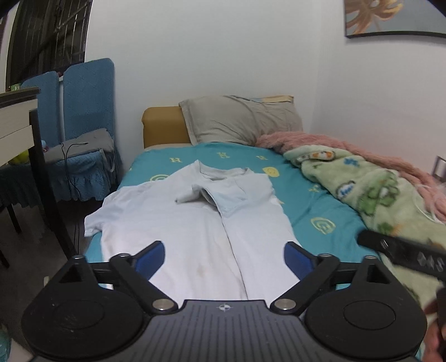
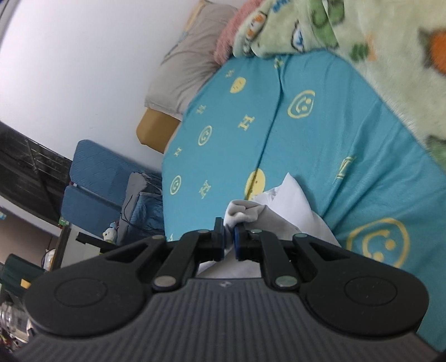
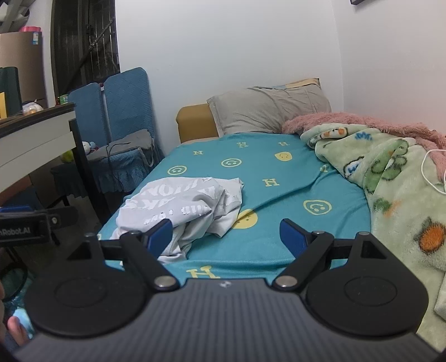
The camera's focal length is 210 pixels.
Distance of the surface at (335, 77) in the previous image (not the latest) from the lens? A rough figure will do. 13 inches
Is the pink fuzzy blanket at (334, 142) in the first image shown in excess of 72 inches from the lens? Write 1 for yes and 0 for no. 0
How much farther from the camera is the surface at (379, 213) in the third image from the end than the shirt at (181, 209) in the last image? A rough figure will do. 4 inches
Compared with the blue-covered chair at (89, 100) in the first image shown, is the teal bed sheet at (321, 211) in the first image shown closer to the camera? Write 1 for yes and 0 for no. 1
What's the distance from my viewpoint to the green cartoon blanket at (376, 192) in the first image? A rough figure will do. 20 inches
